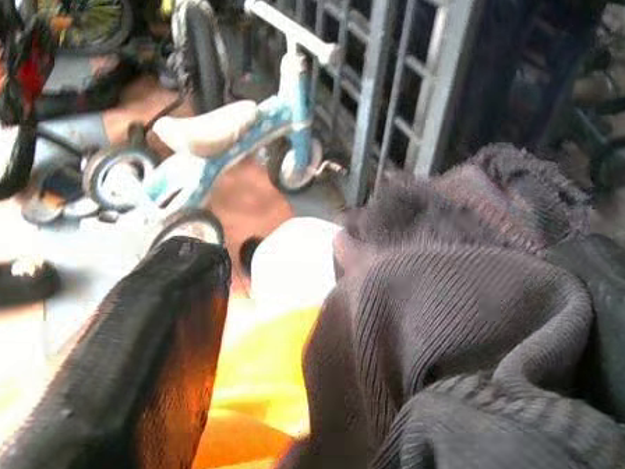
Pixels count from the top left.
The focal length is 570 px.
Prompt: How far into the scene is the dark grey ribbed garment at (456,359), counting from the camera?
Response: 0.085 meters

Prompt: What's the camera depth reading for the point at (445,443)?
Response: 0.067 meters

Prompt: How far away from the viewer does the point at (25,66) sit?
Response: 1.341 meters

